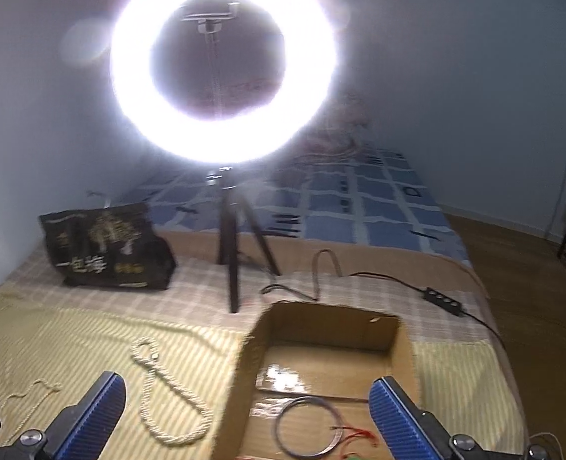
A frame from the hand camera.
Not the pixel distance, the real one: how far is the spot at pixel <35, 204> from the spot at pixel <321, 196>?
Approx. 77.5 centimeters
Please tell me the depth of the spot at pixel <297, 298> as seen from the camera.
Approx. 45.9 centimeters
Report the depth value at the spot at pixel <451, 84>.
Approx. 131.5 centimeters
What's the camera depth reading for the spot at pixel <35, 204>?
Approx. 58.1 centimeters
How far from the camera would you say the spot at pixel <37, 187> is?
Approx. 58.5 centimeters
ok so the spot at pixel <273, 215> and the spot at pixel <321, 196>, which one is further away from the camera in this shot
The spot at pixel <321, 196>
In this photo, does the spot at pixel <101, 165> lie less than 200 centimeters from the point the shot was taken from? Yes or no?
Yes
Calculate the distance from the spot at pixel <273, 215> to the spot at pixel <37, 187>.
Approx. 60.8 centimeters
